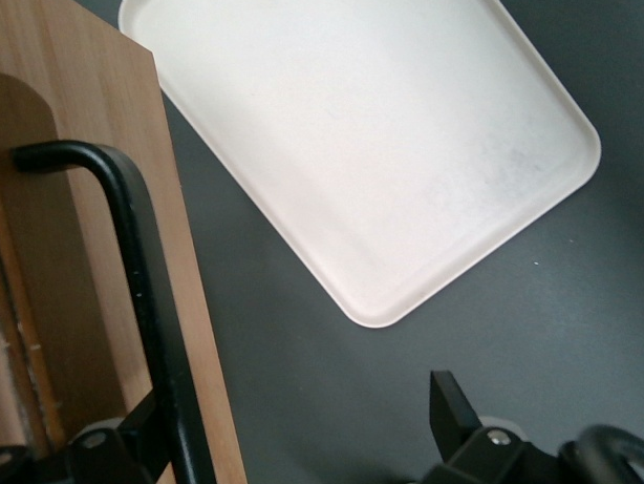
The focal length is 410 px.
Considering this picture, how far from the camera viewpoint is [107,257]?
150 mm

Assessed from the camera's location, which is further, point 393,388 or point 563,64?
point 393,388

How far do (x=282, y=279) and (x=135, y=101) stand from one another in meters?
0.24

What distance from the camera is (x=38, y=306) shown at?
116 millimetres

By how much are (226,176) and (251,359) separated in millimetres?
185

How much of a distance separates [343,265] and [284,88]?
172mm

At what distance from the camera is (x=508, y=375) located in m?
0.39

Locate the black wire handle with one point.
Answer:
(138, 272)

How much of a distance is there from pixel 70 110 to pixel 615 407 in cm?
48.6

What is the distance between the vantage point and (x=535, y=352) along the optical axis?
14.97 inches

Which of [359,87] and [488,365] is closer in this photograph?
[359,87]

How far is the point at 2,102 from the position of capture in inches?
4.67

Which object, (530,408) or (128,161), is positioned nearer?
(128,161)

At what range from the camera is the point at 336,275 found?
1.278 feet

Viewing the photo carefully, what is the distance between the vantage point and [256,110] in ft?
1.23

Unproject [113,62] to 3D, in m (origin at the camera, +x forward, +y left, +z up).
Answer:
(0.177, 0.091, 0.078)

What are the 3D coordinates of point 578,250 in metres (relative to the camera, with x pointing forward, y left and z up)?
(0.361, -0.235, -0.008)

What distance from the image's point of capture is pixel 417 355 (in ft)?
1.29
